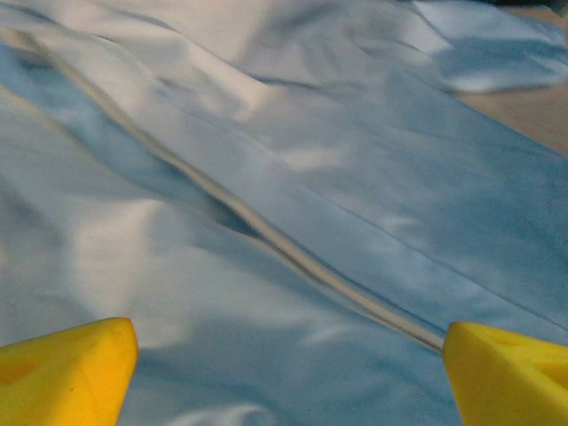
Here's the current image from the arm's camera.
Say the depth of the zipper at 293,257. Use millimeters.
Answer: The zipper at 293,257 sits about 224 millimeters away.
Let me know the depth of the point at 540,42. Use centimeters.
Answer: 47.8 centimeters, roughly.
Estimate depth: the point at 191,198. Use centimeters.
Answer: Depth: 22.5 centimeters.
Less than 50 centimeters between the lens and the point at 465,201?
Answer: Yes
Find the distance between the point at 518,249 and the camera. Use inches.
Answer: I'd estimate 11.3 inches.
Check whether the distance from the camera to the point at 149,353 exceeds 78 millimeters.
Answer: Yes
